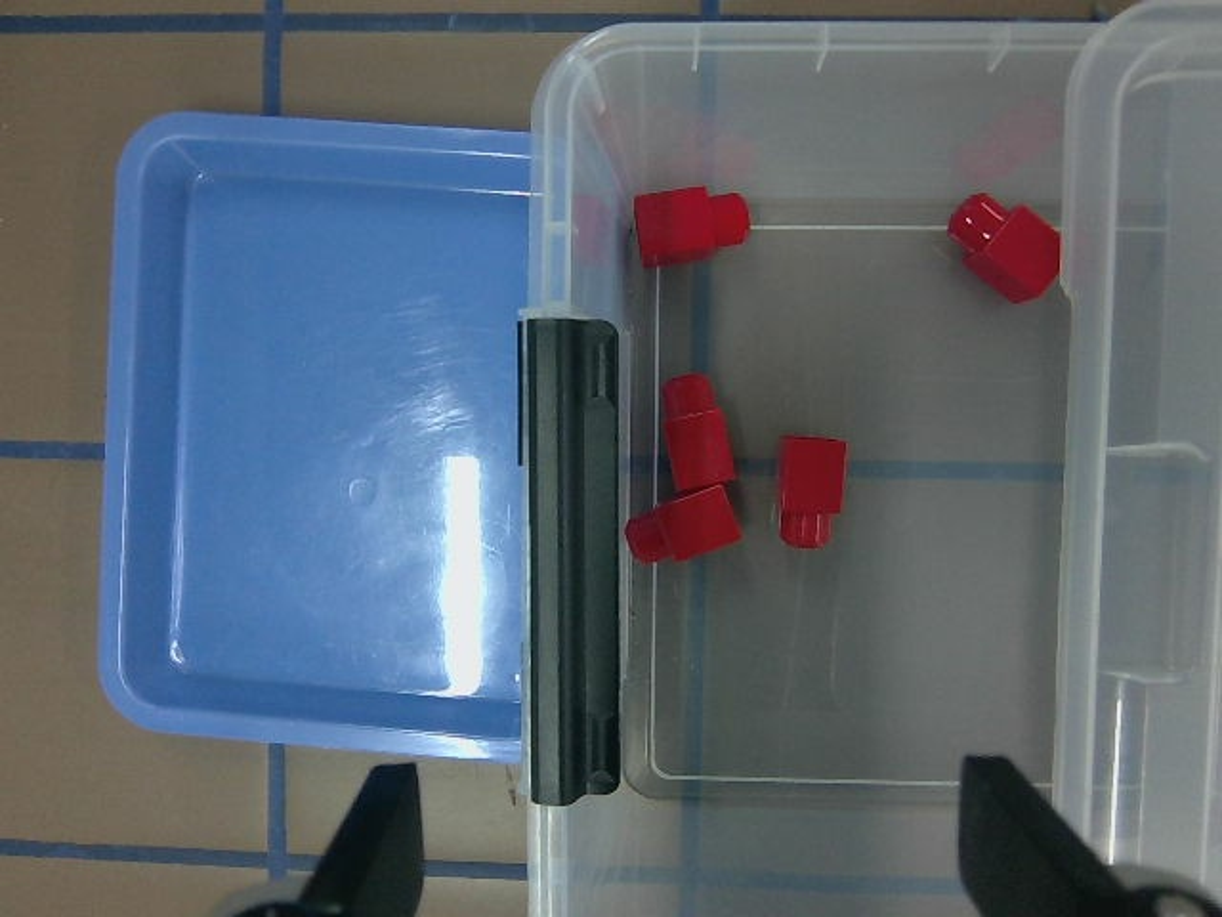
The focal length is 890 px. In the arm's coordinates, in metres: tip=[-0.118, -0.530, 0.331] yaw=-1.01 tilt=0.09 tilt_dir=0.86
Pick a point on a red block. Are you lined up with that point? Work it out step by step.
Red block: pixel (812, 467)
Spot straight below the gripper: (661, 558)
Gap right in the image ≈ 0.077 m
Gap up in the image ≈ 0.046 m
Image right, in the arm's axes = (cos(yaw), sin(yaw)) = (cos(-1.01), sin(-1.01)) = (0.532, -0.847)
Image up, in the arm's axes = (-sin(yaw), cos(yaw)) = (0.847, 0.532)
Move = gap right × image right + gap up × image up = 0.077 × (0.532, -0.847) + 0.046 × (0.847, 0.532) = (0.080, -0.041) m
Target = tip + move = (-0.118, -0.530) + (0.080, -0.041) = (-0.038, -0.571) m
Length of the move = √(0.080² + (-0.041)²) = 0.090 m
Lined up (within 0.02 m)? 0.090 ≥ 0.02, so no
